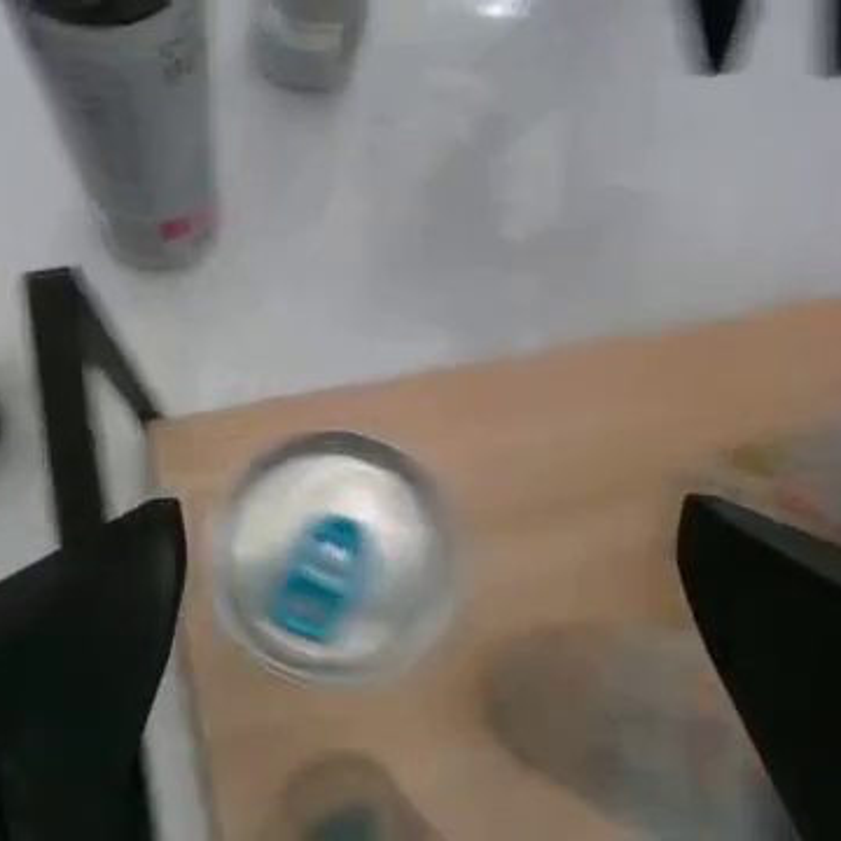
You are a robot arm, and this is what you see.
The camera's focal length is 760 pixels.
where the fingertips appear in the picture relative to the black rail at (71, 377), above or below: below
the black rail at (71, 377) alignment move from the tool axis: left by 72 millimetres, up by 6 millimetres
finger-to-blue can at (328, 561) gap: 48 millimetres
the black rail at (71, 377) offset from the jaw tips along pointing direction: 57 millimetres
